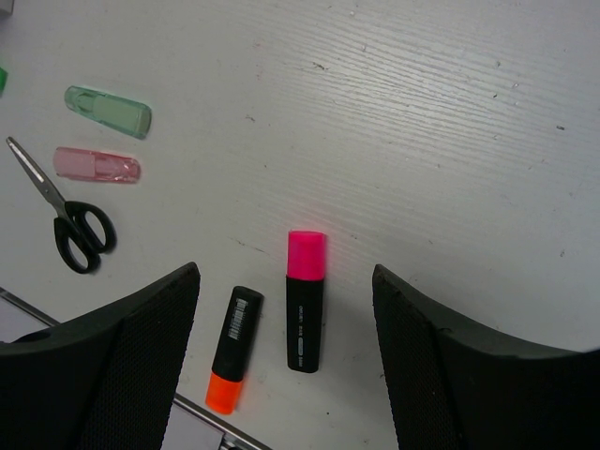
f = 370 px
Operator: Is point (197,287) set back farther from the camera than point (459,289)? Write 1 for yes and 0 for no.
Robot: 0
Operator: Point (207,176) — depth? Tell me briefly.
Robot: Looks like 28.8 cm.
Operator: Is point (299,142) set back farther from the camera than point (119,75)? Write 1 for yes and 0 for no.
Robot: 0
